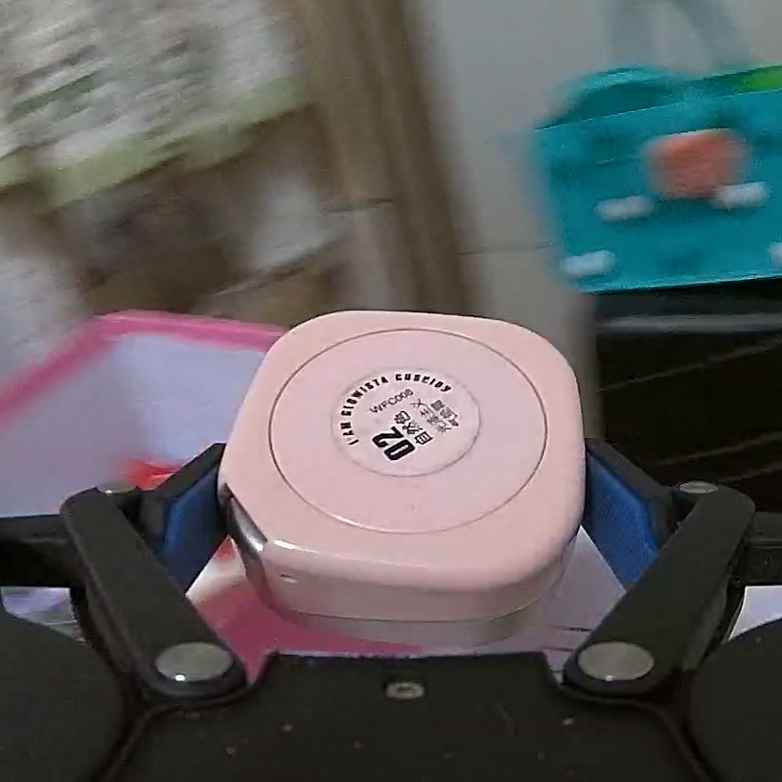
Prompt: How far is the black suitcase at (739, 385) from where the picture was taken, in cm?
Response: 70.9 cm

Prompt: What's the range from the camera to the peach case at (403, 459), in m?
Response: 0.114 m

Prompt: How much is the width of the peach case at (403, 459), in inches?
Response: 2.3 in

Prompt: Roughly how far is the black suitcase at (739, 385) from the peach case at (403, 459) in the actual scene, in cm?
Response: 70.1 cm

